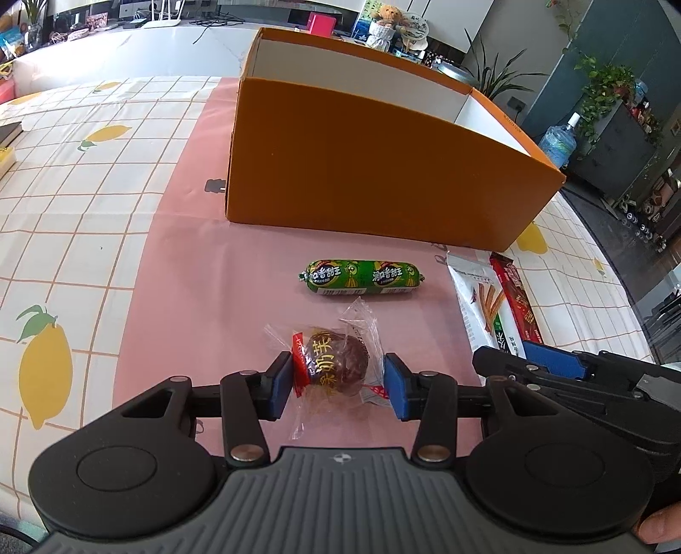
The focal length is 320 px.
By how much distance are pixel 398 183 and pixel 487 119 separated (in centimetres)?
22.6

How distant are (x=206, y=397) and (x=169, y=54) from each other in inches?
67.48

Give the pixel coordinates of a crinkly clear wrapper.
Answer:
(336, 359)

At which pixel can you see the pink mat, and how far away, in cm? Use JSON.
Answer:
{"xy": [204, 289], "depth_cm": 18.9}

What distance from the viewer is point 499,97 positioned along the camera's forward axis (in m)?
1.818

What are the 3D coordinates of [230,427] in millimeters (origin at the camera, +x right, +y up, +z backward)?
(-28, -35, -70)

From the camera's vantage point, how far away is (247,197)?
0.211 meters

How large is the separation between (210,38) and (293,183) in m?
1.519

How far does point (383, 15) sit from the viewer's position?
1.246m

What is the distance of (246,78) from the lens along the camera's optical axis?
0.141m

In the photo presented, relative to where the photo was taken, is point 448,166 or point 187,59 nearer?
point 448,166

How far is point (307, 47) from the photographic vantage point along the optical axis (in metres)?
0.283

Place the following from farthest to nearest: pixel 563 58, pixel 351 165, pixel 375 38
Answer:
pixel 563 58 → pixel 375 38 → pixel 351 165

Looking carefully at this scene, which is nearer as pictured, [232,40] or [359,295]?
[359,295]

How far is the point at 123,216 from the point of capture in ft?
0.655

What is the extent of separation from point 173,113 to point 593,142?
286.3cm

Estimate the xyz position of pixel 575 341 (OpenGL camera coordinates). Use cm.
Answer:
(25.1, -6.0, -27.0)

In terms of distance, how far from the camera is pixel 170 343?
16.2cm

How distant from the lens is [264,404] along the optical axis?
0.316ft
